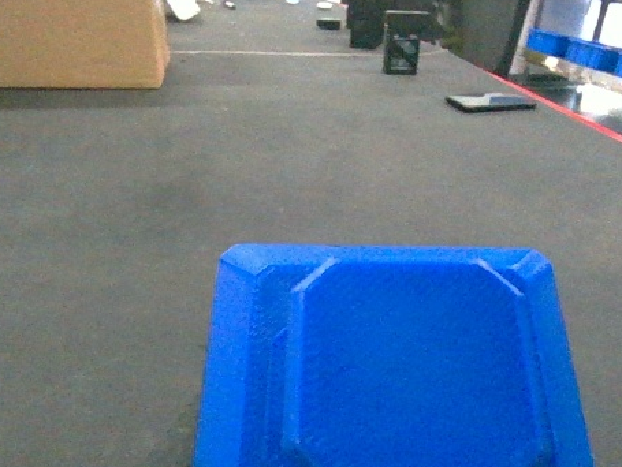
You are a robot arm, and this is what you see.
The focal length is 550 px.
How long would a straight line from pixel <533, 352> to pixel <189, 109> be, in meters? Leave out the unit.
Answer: 0.966
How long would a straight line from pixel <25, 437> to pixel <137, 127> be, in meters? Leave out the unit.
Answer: 0.619
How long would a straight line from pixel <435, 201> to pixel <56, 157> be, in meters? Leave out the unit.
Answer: 0.508
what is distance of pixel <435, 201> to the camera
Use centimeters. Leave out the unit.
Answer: 68.3
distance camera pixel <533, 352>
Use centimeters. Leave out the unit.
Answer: 6.6
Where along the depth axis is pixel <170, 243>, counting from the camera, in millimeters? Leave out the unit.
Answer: 564
